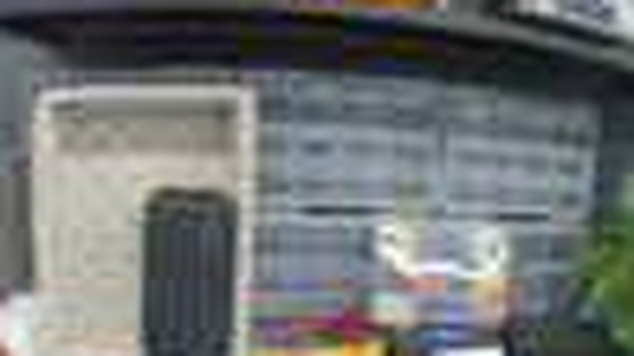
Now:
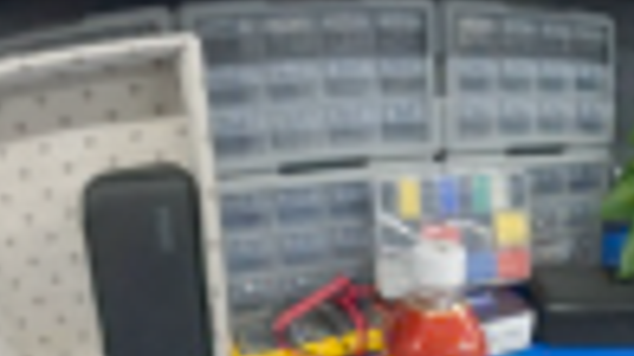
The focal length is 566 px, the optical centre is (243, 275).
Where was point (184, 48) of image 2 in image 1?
[241, 100]
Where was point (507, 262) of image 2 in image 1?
[485, 307]
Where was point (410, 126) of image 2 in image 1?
[413, 187]
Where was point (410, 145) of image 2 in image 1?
[411, 203]
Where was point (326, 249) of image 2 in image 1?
[333, 281]
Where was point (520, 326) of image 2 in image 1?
out of view
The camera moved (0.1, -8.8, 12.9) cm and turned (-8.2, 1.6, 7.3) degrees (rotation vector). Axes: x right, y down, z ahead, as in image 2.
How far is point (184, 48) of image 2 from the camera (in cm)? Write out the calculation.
In image 1: (241, 100)
Lens distortion: too large to triangulate
Depth ≈ 46.3 cm
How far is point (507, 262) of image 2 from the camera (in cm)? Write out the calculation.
In image 1: (485, 307)
Lens distortion: too large to triangulate
Depth ≈ 61.6 cm
